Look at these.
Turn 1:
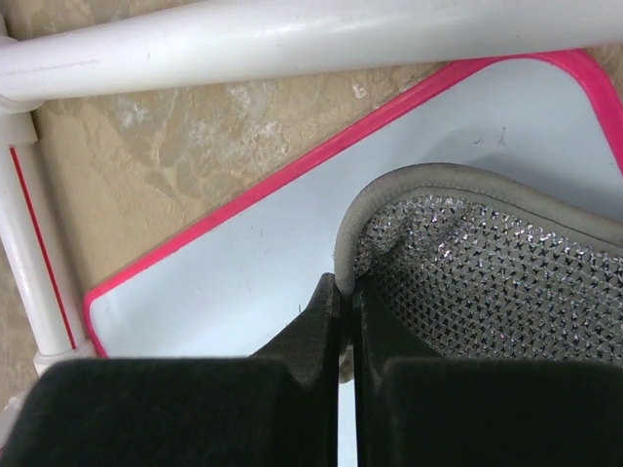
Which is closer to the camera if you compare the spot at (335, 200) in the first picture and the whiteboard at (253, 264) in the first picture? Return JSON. {"value": "spot at (335, 200) in the first picture"}
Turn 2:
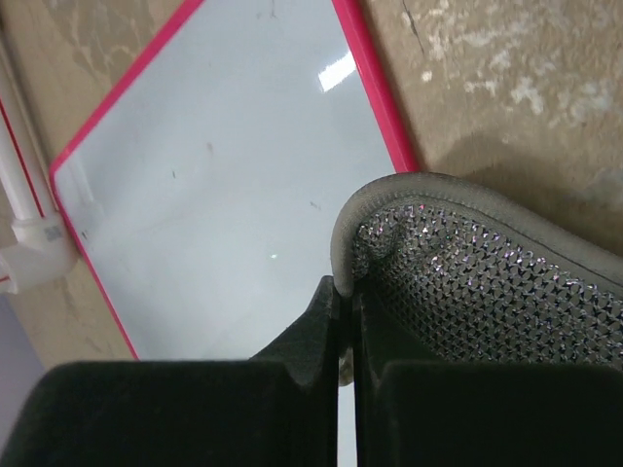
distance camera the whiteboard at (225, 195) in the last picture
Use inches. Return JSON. {"value_in": 7.7}
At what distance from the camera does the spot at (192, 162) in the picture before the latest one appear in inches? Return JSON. {"value_in": 7.5}
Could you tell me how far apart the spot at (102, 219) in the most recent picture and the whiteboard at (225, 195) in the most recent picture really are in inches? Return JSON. {"value_in": 5.7}
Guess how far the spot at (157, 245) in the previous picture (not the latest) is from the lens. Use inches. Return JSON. {"value_in": 8.7}
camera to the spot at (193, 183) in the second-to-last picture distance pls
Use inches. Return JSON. {"value_in": 7.7}
